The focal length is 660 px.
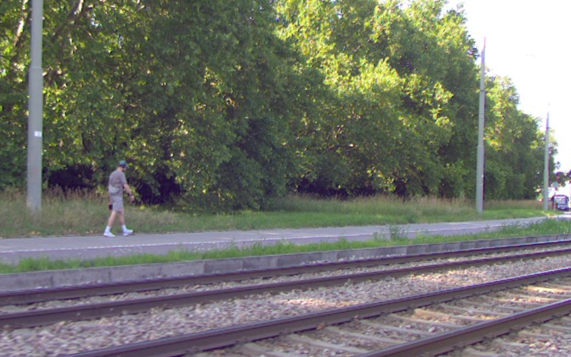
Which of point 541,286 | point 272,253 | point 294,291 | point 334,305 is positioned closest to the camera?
point 334,305

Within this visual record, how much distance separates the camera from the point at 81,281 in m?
9.14

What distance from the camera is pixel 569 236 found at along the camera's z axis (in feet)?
85.4

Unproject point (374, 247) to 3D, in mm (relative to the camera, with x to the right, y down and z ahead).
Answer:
(1962, 1511, 15385)

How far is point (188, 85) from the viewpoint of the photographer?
92.0ft

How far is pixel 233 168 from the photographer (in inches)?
1154

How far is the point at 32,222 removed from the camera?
47.8ft

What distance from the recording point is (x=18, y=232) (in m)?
13.7

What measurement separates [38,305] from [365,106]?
149 feet

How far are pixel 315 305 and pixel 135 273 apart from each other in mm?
3152

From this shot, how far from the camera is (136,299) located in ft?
27.1

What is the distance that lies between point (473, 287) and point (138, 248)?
19.9 feet

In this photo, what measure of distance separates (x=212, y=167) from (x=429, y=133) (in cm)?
3469

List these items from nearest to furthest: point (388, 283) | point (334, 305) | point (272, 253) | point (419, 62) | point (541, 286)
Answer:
point (334, 305) < point (388, 283) < point (541, 286) < point (272, 253) < point (419, 62)

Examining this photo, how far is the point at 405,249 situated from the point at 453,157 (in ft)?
172

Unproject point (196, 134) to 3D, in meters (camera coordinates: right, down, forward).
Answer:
(-3.59, -1.69, 26.28)

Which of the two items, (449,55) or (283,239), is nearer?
(283,239)

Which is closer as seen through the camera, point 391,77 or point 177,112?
point 177,112

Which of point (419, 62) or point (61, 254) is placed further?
point (419, 62)

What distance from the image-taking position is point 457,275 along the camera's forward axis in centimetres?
1199

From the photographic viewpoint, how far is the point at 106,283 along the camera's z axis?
28.1ft

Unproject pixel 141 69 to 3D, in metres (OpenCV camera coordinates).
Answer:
(-5.21, -3.78, 23.31)

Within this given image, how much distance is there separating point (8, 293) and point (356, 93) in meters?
45.8
